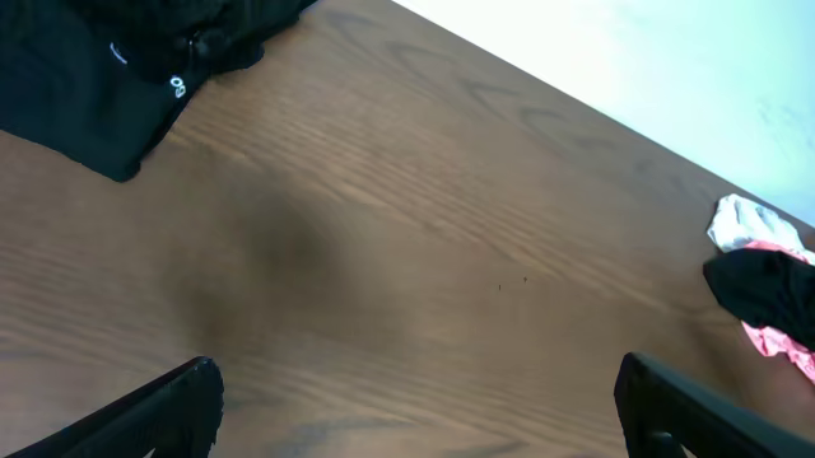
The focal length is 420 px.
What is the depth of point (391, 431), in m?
0.321
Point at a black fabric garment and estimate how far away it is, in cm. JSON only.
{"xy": [759, 280], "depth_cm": 59.3}
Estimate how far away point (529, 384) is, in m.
0.396
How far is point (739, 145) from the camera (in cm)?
75.7
